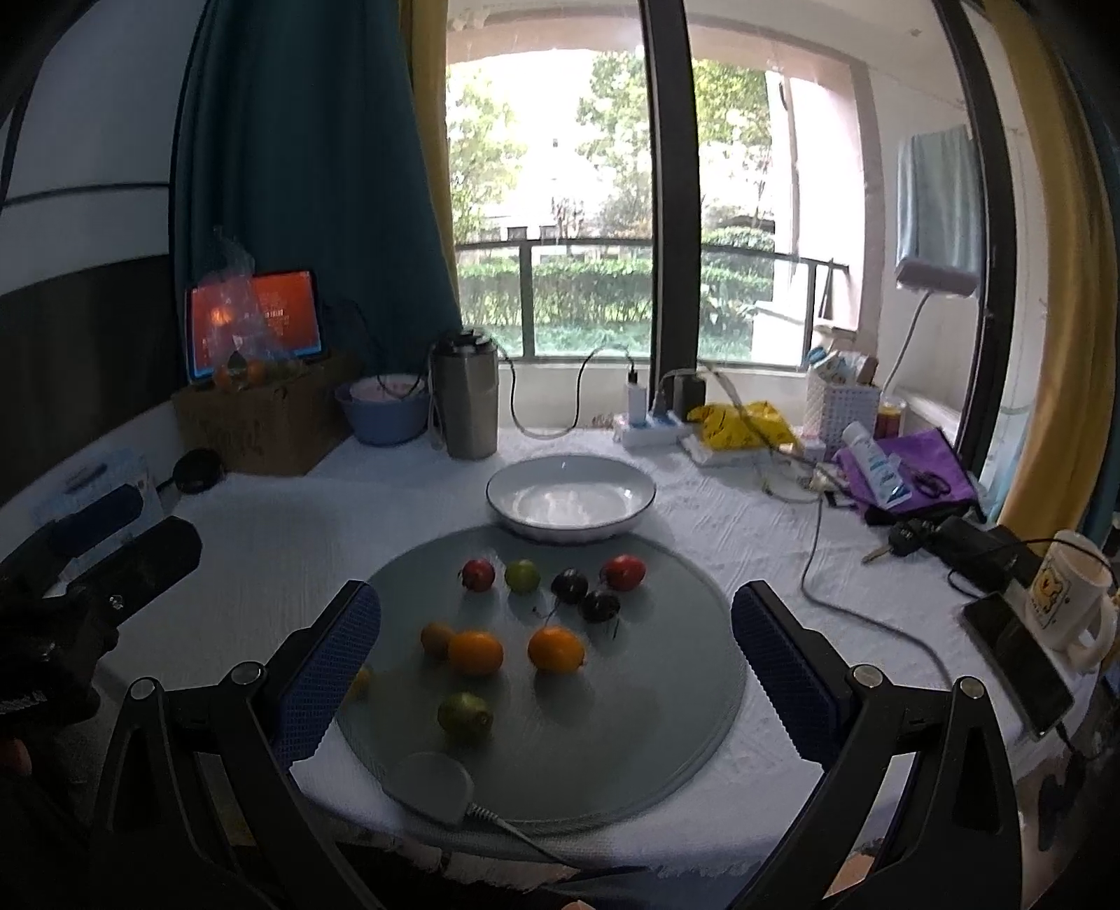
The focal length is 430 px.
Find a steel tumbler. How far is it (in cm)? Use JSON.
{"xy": [465, 392], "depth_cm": 55.0}
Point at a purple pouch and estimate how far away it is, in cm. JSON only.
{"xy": [911, 476], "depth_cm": 40.2}
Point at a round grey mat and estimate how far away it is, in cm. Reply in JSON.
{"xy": [673, 673], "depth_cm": 26.2}
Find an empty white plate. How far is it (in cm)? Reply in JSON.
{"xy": [570, 499], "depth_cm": 48.0}
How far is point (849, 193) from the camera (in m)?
1.539
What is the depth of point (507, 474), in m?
0.495
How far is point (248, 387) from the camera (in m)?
0.478
